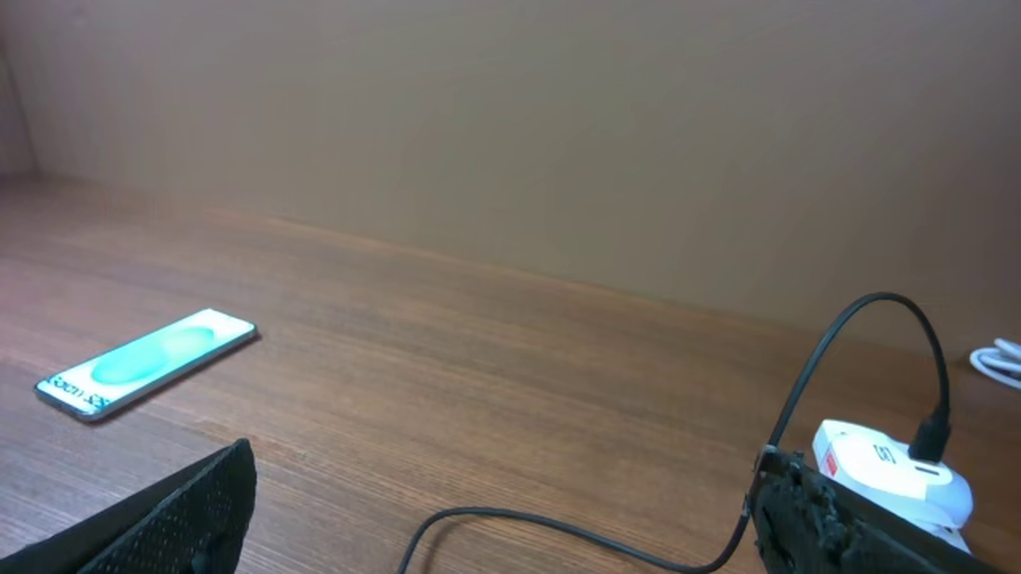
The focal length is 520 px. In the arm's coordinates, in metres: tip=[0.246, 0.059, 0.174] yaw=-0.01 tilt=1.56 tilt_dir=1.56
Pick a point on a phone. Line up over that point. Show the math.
Phone: pixel (101, 385)
Going straight down, the gripper lands: below the picture
Gap right in the picture: about -0.280 m
Gap up in the picture: about 0.234 m
Picture right, in the arm's axes = (cos(yaw), sin(yaw)) = (cos(-0.01), sin(-0.01)) = (1.000, -0.010)
Picture up, in the arm's axes = (-sin(yaw), cos(yaw)) = (0.010, 1.000)
Move = gap right * picture right + gap up * picture up = -0.280 * (1.000, -0.010) + 0.234 * (0.010, 1.000) = (-0.278, 0.237) m
New position = tip + move = (0.246, 0.059) + (-0.278, 0.237) = (-0.032, 0.296) m
Distance to move = sqrt((-0.278)^2 + 0.237^2) = 0.365 m
Lined up to begin with (within 0.02 m)? 0.365 >= 0.02, so no
